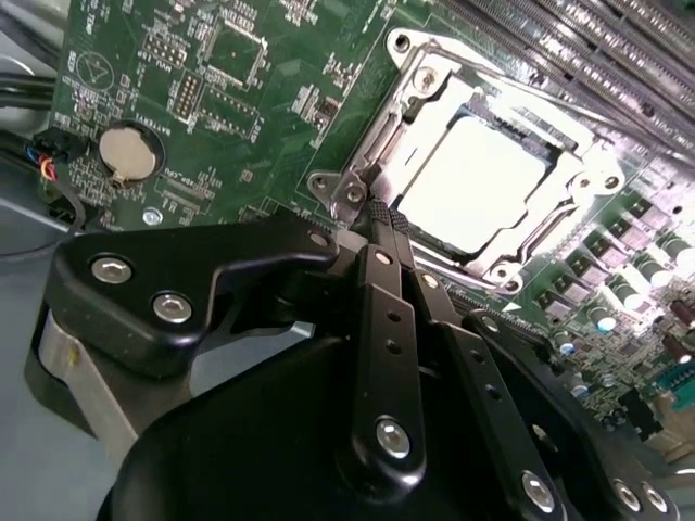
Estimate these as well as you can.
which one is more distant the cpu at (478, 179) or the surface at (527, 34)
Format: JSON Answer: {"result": "cpu at (478, 179)"}
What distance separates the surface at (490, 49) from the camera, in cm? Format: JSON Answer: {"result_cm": 13.6}
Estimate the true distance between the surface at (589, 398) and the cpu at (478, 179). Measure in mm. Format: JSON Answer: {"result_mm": 150}
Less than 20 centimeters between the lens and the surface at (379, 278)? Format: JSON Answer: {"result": true}
